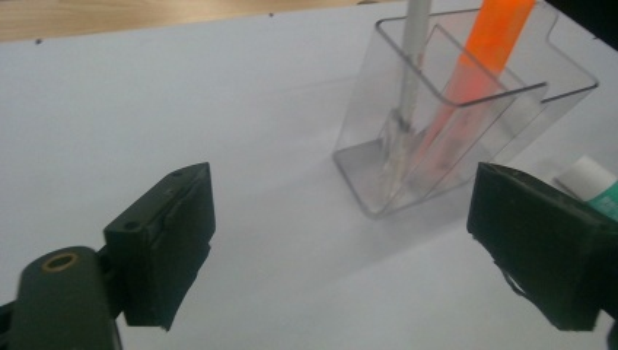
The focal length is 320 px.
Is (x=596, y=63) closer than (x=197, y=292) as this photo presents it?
No

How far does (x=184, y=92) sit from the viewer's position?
0.245 m

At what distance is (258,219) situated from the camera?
0.195m

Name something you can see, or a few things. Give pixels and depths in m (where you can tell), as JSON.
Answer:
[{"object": "orange highlighter", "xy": [489, 44], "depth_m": 0.172}, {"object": "thin white pen", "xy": [414, 50], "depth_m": 0.158}, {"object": "clear two-compartment holder", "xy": [365, 110]}]

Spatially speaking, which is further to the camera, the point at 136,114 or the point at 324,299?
the point at 136,114

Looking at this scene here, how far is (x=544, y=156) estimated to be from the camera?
26.6 centimetres

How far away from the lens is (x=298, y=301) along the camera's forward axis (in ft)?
0.561

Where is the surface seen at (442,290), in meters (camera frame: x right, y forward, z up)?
(0.079, 0.186, -0.068)

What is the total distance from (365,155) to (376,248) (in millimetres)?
59

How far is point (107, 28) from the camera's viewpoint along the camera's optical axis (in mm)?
304

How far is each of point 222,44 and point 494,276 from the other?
28.1 centimetres

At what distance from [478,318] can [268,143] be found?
0.562 feet

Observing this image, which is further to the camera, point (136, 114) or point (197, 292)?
point (136, 114)

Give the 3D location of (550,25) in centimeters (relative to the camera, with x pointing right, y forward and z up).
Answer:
(14.8, 19.3, 9.2)

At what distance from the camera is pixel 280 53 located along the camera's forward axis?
0.957ft

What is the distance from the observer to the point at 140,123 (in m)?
0.223

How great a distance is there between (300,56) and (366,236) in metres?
0.182

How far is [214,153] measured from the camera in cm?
21.7
